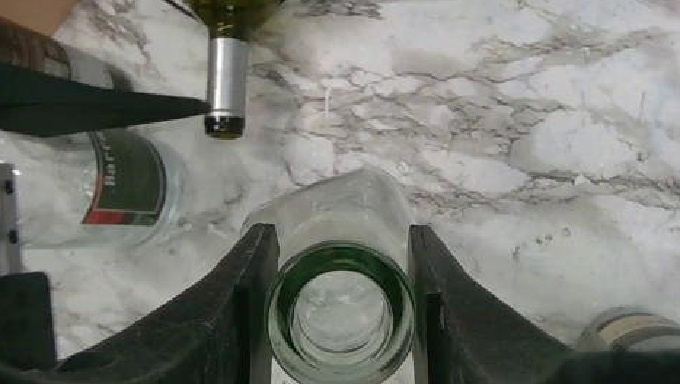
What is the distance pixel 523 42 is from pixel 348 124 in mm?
141

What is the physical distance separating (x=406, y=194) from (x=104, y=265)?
25.8cm

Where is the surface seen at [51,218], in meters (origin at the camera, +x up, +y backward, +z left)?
(-0.016, -0.393, 0.174)

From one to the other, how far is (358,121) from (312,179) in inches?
2.22

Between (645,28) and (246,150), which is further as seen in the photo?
(246,150)

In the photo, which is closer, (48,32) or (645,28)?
(645,28)

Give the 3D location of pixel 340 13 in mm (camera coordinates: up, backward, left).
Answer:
(139, -487, 0)

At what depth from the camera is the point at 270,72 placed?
0.50 m

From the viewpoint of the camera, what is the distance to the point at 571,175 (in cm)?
42.5

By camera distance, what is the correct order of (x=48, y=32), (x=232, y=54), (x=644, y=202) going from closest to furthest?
(x=644, y=202) < (x=232, y=54) < (x=48, y=32)

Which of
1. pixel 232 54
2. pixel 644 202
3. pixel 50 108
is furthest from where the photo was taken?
pixel 232 54

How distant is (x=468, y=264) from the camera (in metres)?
0.44

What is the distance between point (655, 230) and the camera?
0.41 m

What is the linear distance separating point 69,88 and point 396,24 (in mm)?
299

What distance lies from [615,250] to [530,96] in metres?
0.12

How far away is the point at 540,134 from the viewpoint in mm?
433

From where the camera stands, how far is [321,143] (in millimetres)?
482

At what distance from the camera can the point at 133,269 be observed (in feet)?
1.71

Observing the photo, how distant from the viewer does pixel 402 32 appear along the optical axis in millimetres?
470

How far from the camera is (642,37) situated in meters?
0.42

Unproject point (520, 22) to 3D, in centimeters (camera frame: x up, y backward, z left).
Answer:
(12.2, -44.3, -13.0)

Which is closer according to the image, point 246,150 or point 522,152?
point 522,152

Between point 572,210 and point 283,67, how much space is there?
24.3 centimetres
